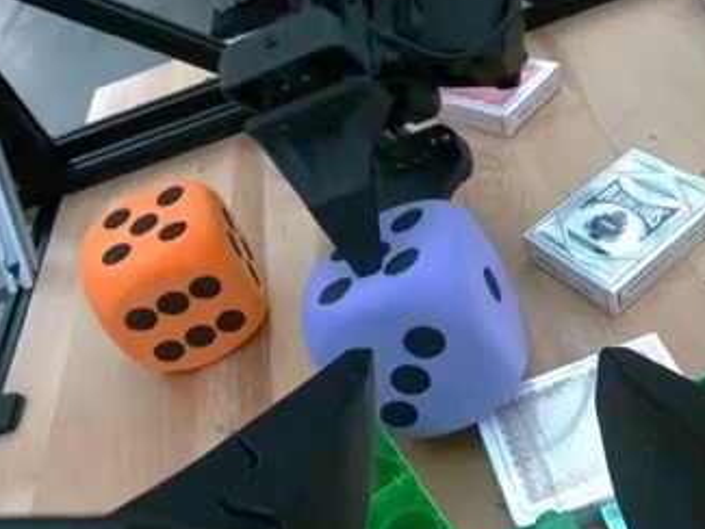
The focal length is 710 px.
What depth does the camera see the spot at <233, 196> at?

0.534 m

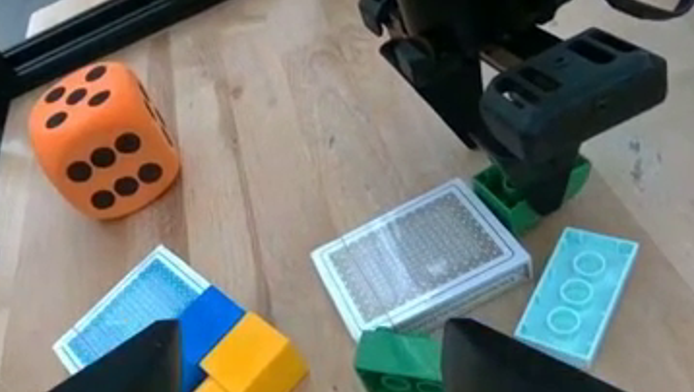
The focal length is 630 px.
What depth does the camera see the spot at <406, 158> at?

0.396 m

